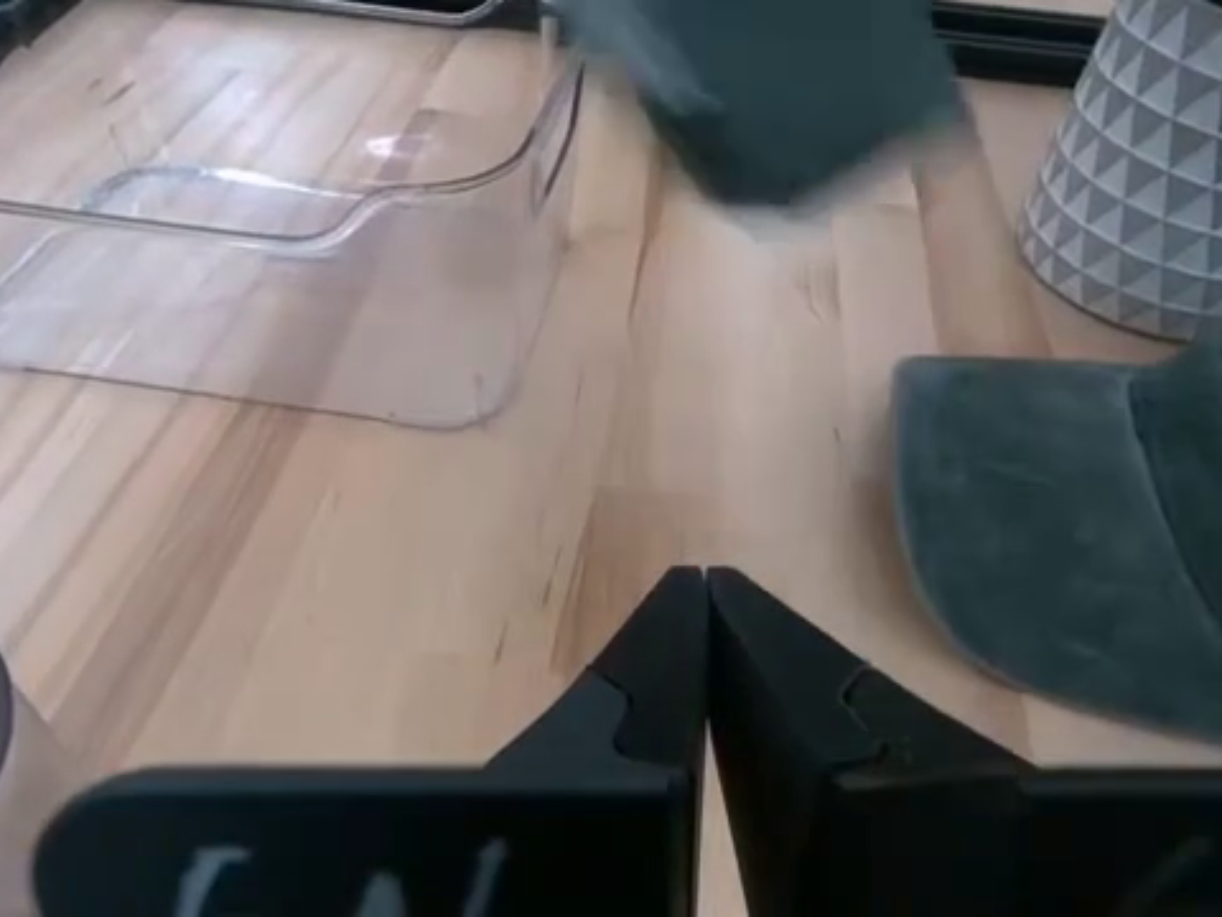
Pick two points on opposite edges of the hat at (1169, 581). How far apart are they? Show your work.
True size ≈ 11.8 cm
Opposite edges: (1164, 365), (1173, 727)
Size in the image = √((1173 - 1164)² + (727 - 365)²) = 362 px
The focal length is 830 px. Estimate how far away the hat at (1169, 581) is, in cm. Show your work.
Depth = focal length · true size / size in the image = 830 · 11.8 / 362 = 27.1 cm
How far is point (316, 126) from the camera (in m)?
0.438
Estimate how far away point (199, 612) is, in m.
0.246
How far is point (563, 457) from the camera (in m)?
0.296
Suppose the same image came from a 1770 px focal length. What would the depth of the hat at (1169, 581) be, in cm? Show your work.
Depth = focal length · true size / size in the image = 1770 · 11.8 / 362 = 57.7 cm
